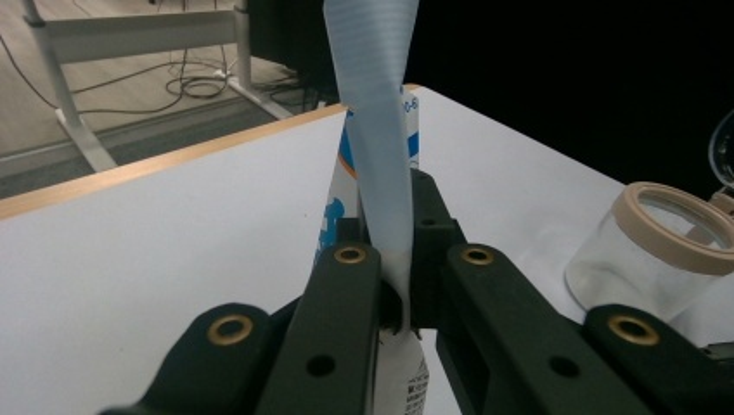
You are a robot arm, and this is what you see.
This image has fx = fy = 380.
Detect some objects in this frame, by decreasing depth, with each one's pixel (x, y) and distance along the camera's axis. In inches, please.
black cable: [288, 82], 83.3 in
black cable: [187, 83], 74.4 in
white metal desk frame: [68, 40], 49.2 in
clear jar: [656, 248], 9.6 in

